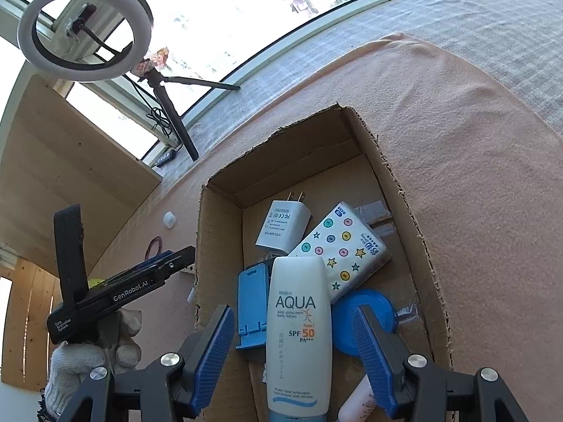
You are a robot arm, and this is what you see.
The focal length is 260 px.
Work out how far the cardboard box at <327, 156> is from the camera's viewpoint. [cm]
~24.2cm
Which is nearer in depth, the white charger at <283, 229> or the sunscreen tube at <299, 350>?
The sunscreen tube
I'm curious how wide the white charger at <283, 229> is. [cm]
~3.8cm
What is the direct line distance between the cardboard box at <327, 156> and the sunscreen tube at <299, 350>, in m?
~0.179m
